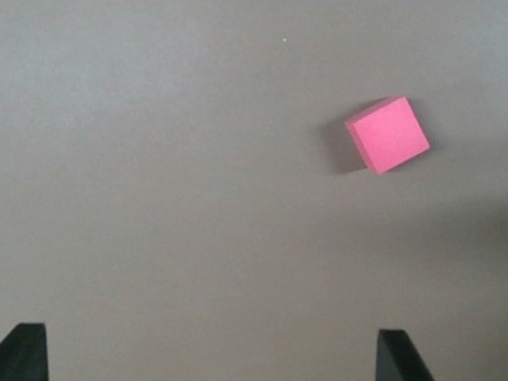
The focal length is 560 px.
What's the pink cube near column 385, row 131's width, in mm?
I'd put it at 64mm.
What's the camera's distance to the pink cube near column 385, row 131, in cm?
Roughly 56.9cm from the viewpoint.
